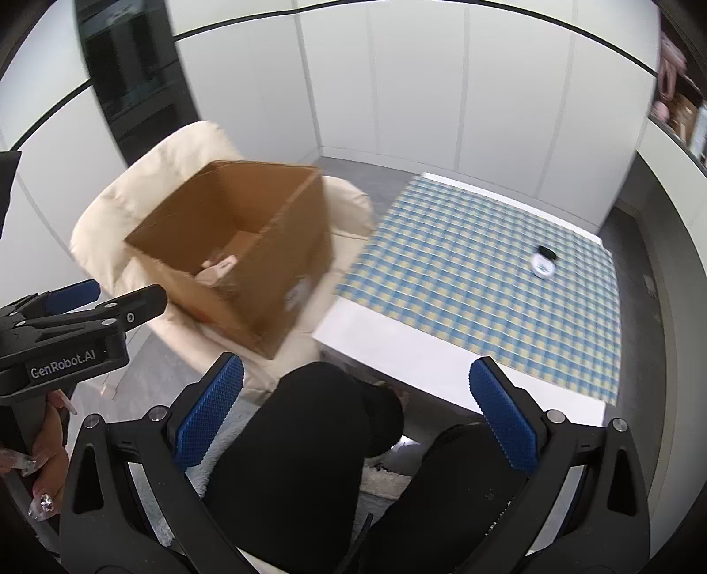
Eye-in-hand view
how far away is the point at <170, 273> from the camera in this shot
13.0 inches.
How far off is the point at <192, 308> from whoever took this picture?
16.9 inches.
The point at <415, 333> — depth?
16.9 inches.
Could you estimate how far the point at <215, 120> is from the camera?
36.9 inches.
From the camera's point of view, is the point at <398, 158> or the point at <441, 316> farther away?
The point at <398, 158>.
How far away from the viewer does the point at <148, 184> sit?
19.2 inches.
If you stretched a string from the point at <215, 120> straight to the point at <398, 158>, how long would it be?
40.0 inches.
